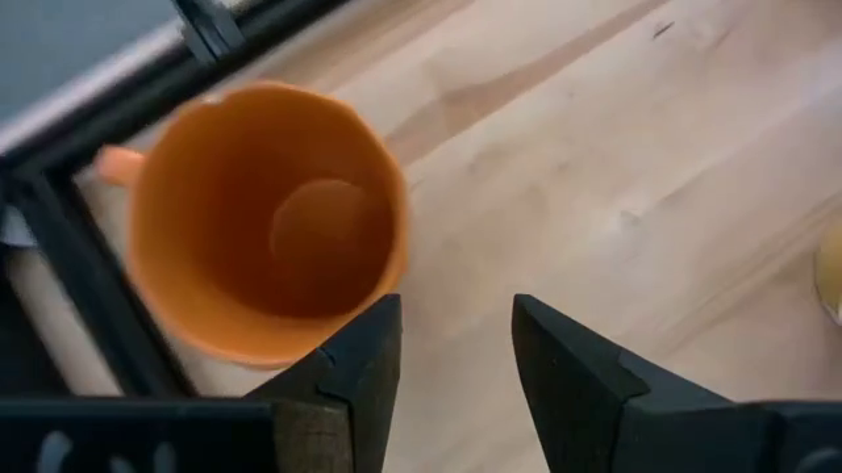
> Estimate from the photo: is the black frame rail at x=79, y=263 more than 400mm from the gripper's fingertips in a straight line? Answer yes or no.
No
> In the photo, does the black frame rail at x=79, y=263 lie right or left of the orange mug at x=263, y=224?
Left
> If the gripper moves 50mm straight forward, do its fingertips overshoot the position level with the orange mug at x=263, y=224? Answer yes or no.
No
